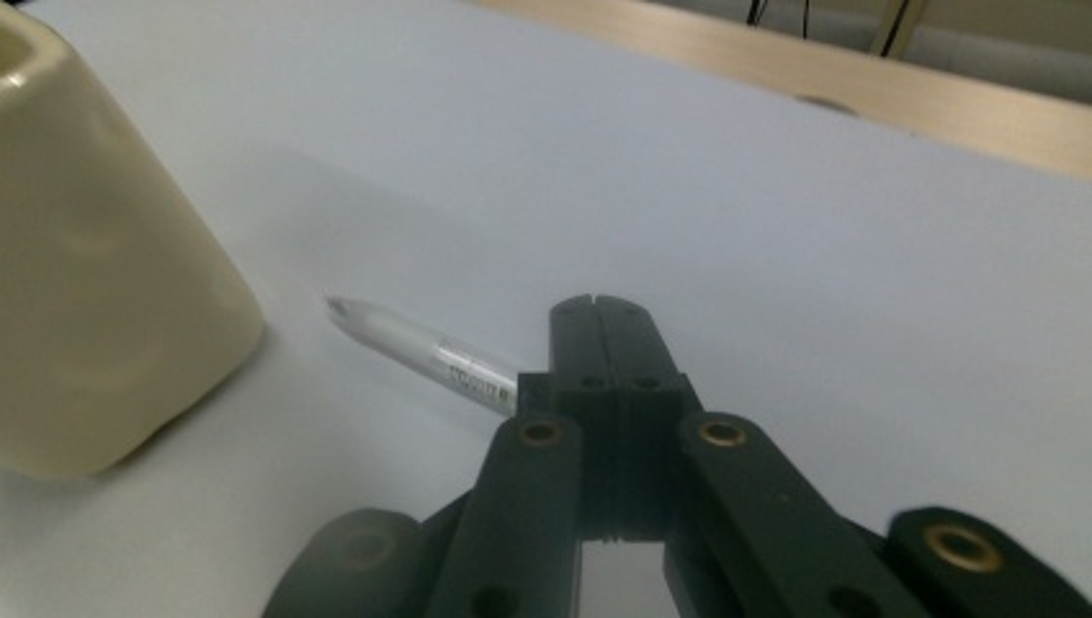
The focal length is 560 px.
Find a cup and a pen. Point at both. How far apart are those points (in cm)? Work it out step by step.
Cup: at (130, 315), depth ≈ 15.1 cm
Pen: at (480, 377), depth ≈ 18.6 cm
Difference in the image plane ≈ 9.4 cm
Depth difference = 18.6 - 15.1 = 3.5 cm
Total distance = √(difference in the image plane² + depth difference²) = √(9.4² + 3.5²) = 10.0 cm
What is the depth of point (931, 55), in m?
1.31
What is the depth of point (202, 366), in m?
0.18
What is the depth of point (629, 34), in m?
0.38
